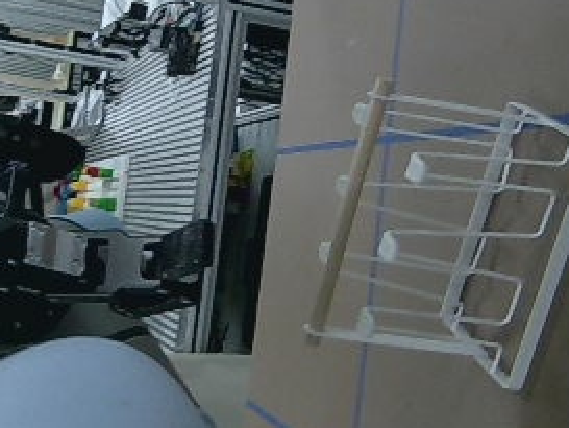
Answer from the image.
The spot at pixel (301,86) is at a depth of 59 inches.
The spot at pixel (365,245) has a depth from the camera of 48 inches.
Of the spot at pixel (461,124) and the spot at pixel (545,372), the one sitting further away is the spot at pixel (461,124).
